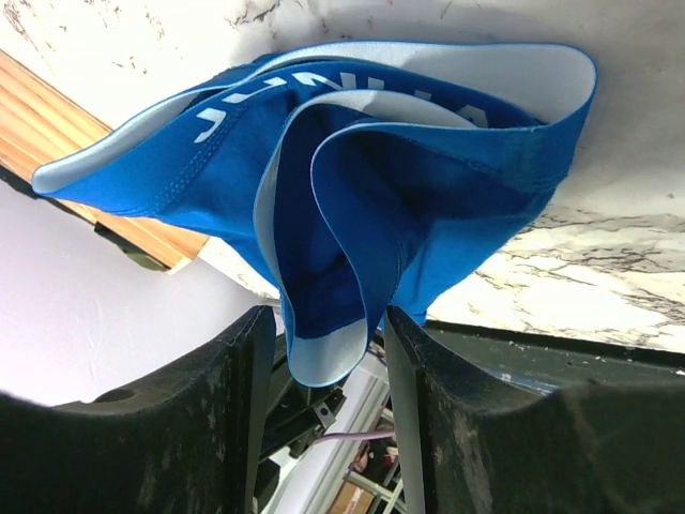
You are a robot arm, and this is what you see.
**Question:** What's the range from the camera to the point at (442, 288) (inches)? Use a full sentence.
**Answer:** The camera is separated from the point at (442, 288) by 7.8 in.

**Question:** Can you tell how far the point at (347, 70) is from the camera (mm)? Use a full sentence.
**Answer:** The range from the camera to the point at (347, 70) is 100 mm.

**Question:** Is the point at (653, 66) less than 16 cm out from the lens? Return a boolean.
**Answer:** True

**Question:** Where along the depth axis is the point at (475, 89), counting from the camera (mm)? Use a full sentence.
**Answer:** In this image, the depth of the point at (475, 89) is roughly 99 mm.

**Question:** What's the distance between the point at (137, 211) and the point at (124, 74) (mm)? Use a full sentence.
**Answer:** The real-world distance between the point at (137, 211) and the point at (124, 74) is approximately 115 mm.

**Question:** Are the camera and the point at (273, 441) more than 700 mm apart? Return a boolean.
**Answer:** False

